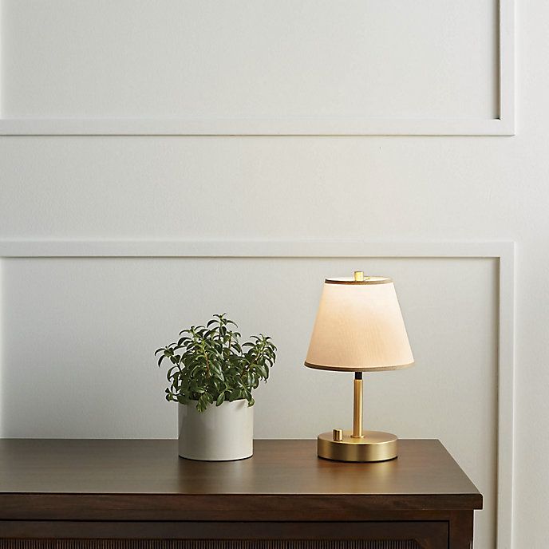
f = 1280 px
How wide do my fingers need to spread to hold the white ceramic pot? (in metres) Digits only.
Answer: 0.1
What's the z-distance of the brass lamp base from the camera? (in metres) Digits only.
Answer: 2.0
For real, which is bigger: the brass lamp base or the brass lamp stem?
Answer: brass lamp base
